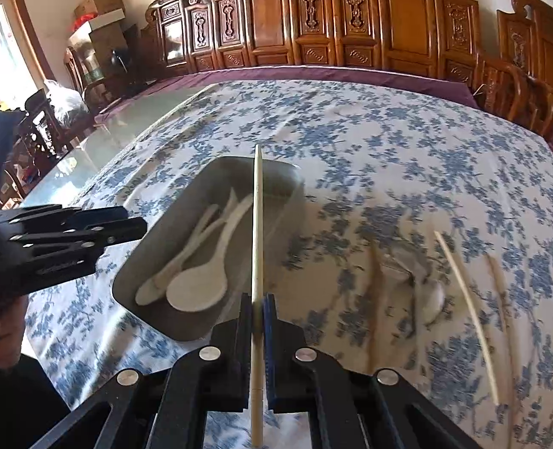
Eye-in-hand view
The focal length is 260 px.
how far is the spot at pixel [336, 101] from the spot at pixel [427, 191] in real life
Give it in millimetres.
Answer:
Estimated: 311 millimetres.
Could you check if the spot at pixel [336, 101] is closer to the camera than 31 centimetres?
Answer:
No.
